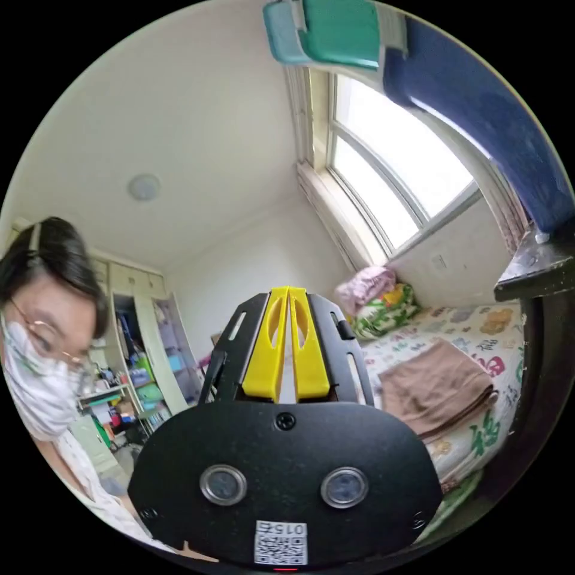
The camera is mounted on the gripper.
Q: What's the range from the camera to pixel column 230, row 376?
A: 63 mm
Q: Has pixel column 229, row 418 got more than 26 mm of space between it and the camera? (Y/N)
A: Y
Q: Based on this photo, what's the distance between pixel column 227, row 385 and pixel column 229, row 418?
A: 17 mm
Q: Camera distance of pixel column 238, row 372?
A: 64 mm
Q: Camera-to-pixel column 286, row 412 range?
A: 46 mm
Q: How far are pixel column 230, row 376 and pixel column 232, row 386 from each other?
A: 5 mm
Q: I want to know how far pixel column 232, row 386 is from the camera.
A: 59 mm
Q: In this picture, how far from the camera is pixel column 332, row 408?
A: 47 mm
